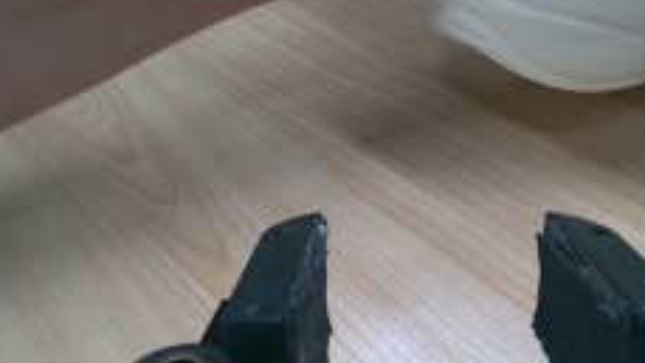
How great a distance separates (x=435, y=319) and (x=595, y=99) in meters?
0.129

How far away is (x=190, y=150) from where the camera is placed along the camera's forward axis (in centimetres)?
27.6

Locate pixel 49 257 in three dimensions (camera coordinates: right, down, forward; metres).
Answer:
(-0.103, 0.030, 0.243)

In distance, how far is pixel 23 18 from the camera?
0.192 metres

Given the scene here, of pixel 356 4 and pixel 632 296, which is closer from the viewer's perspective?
pixel 632 296

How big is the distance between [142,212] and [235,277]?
0.057 meters

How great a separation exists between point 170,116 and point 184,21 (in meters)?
0.087

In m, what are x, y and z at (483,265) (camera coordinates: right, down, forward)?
(0.055, 0.029, 0.202)

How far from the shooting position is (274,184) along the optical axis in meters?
0.250

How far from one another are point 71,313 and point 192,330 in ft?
0.155

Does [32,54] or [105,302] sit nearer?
[32,54]

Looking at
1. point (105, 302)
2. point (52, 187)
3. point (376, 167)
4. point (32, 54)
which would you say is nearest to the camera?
point (32, 54)

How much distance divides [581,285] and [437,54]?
0.754ft

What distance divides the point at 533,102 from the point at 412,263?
10.1 cm

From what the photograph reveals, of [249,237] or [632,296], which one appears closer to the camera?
[632,296]

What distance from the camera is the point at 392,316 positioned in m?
0.194

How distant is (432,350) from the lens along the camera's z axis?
0.183m

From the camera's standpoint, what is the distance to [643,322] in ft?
0.222

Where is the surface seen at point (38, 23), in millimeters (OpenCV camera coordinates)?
(-84, -47, 195)

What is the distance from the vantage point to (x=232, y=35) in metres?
0.343

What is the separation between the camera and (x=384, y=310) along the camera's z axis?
0.643 feet

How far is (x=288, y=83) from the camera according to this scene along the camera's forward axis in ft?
0.989

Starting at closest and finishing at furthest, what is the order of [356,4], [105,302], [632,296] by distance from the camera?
1. [632,296]
2. [105,302]
3. [356,4]
